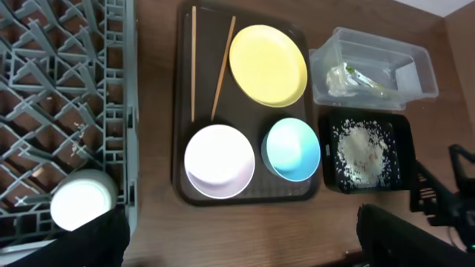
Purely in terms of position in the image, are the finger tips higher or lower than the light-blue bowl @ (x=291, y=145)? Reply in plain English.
In the image, the finger tips appear lower than the light-blue bowl @ (x=291, y=145).

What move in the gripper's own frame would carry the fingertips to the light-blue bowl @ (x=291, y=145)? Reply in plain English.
In the gripper frame, the offset from the fingertips to the light-blue bowl @ (x=291, y=145) is 106 mm right, 168 mm down and 364 mm forward.

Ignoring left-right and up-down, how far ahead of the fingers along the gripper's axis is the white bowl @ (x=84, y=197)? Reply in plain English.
The gripper's remaining advance to be level with the white bowl @ (x=84, y=197) is 137 mm.

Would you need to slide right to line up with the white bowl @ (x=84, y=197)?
No

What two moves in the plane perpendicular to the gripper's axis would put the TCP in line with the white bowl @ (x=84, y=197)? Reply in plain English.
To line the gripper up with the white bowl @ (x=84, y=197) in its own frame, it should move 172 mm left and 109 mm down.

